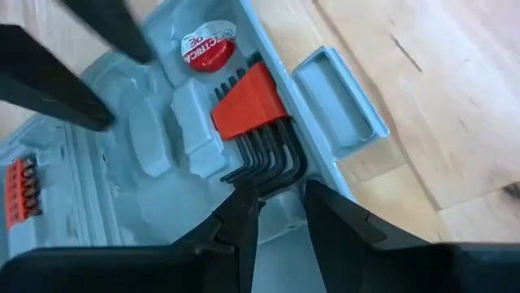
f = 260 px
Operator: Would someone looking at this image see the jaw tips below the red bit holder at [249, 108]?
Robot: Yep.
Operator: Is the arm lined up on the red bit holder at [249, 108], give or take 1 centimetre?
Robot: Nope
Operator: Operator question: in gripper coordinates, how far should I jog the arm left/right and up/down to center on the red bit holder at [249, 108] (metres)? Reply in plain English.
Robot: Aligning the claw with the red bit holder at [249, 108] in the end effector's frame takes 0.015 metres to the left and 0.029 metres up.
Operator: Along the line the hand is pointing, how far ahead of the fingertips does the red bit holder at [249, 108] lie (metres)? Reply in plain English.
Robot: Along the tool axis, the red bit holder at [249, 108] sits beyond the tool tip by 0.025 metres.
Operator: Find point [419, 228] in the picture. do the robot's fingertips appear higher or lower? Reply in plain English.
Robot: In the picture, the robot's fingertips appear higher than point [419, 228].
